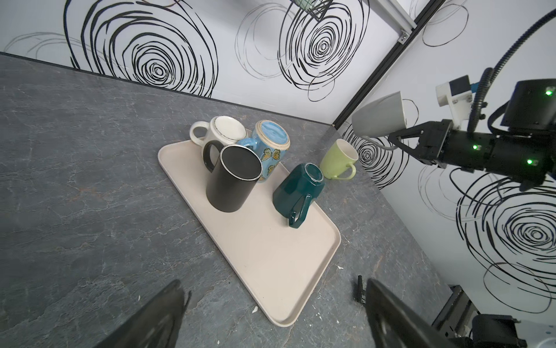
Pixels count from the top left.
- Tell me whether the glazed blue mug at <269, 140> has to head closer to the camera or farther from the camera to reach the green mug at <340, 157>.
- Farther.
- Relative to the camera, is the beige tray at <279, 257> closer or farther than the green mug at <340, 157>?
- Closer.
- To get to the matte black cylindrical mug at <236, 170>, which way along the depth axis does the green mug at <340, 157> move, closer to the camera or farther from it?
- Closer.
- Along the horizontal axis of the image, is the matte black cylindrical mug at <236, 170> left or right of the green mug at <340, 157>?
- Left.
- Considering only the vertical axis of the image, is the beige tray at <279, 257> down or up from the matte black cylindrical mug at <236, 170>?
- Down.
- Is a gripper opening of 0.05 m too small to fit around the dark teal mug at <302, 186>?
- Yes.
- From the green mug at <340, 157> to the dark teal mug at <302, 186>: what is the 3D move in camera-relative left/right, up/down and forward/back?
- 0.135 m left; 0.071 m down; 0.173 m back.
